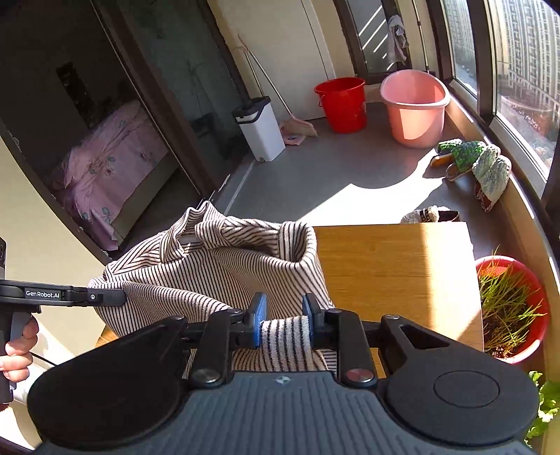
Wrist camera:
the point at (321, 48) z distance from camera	1.44 meters
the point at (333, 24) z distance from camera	1.31 meters
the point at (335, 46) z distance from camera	1.43 meters
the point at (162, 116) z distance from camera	1.11 meters
